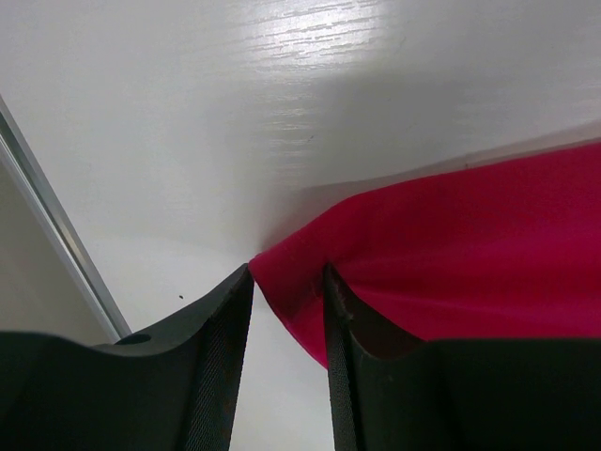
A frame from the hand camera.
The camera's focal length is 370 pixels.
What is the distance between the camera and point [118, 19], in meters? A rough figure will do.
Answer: 0.12 meters
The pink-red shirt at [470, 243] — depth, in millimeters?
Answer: 122 millimeters
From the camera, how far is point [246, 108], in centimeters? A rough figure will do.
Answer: 12 centimeters
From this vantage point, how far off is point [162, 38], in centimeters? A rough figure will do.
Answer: 12 centimeters
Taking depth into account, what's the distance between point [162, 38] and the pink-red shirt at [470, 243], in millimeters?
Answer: 120 millimeters
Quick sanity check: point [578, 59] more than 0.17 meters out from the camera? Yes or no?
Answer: no
